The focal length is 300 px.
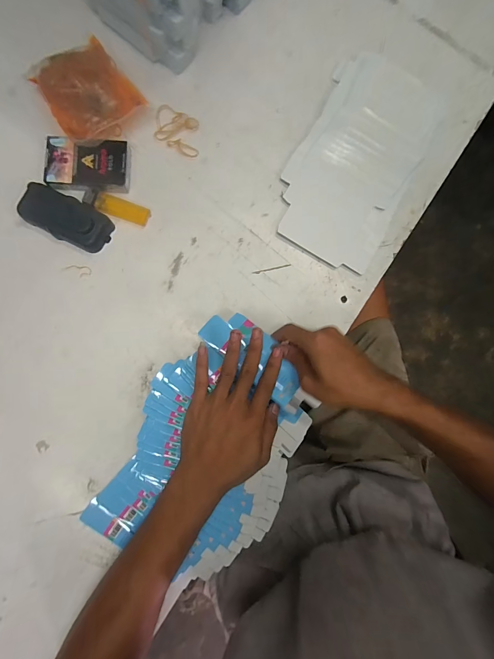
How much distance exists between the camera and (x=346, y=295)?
40.3cm

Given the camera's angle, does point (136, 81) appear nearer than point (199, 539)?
No

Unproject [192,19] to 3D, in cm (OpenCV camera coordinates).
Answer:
(-6.7, -37.7, 36.6)

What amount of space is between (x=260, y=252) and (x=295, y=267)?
0.050 meters

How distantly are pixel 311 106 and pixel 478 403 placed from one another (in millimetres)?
1086

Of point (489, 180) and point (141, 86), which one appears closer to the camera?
point (141, 86)

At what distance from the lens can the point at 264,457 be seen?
32.7cm

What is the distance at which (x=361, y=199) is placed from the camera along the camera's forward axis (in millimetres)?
410

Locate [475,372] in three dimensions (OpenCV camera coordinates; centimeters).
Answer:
(79.1, 15.0, 104.0)

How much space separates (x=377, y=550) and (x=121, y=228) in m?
0.463

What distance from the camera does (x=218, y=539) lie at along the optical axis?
1.124 feet

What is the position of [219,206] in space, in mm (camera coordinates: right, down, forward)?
(-37, -166, 406)

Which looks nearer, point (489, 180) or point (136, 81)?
point (136, 81)

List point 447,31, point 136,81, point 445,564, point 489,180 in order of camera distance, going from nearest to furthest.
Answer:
1. point 445,564
2. point 136,81
3. point 447,31
4. point 489,180

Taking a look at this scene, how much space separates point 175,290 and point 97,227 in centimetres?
11.8

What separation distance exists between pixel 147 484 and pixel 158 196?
35.8 cm

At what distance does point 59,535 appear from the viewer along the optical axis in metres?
0.348

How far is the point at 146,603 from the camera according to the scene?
0.952 ft

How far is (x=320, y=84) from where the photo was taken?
16.59 inches

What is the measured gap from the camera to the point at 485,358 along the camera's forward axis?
1.045 metres

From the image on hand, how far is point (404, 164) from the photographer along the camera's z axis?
16.24 inches

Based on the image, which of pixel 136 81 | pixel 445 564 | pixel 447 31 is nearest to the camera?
pixel 445 564

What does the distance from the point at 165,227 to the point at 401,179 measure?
1.082 feet
